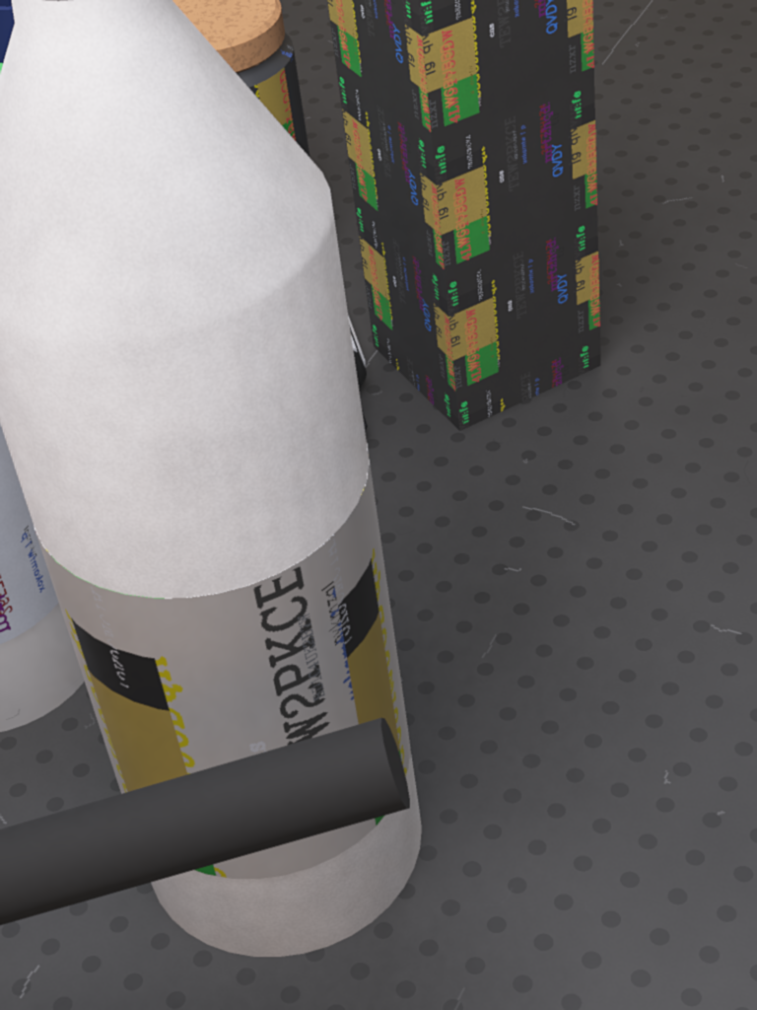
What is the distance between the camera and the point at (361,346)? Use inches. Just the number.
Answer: 29.1
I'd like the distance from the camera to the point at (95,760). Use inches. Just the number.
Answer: 23.1
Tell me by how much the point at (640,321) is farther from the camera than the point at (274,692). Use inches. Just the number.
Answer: 11.3
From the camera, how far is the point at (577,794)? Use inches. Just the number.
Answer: 21.9
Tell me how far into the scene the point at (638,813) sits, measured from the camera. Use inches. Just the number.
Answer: 21.6
